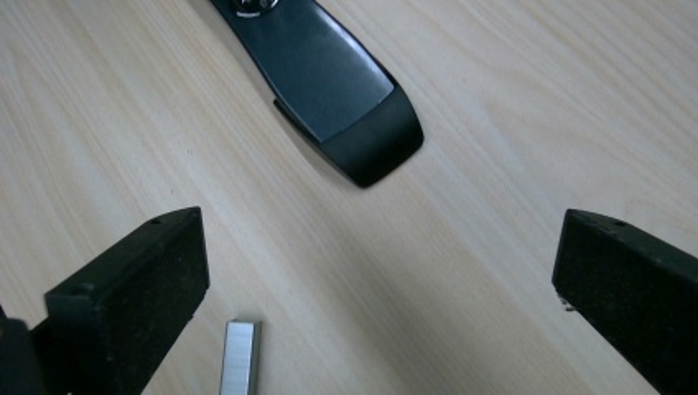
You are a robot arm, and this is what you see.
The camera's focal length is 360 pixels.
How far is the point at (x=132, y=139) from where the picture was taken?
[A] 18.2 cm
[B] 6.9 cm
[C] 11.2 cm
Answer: A
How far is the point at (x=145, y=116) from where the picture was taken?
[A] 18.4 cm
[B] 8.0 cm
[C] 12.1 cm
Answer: A
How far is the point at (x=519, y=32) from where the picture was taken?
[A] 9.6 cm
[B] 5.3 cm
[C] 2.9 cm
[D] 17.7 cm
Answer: D
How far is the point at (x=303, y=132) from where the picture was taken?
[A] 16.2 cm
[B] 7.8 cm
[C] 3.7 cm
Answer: A
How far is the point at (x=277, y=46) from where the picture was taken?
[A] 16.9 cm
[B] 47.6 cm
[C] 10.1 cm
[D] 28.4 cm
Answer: A
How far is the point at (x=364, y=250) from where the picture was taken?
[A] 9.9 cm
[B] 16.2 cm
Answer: B
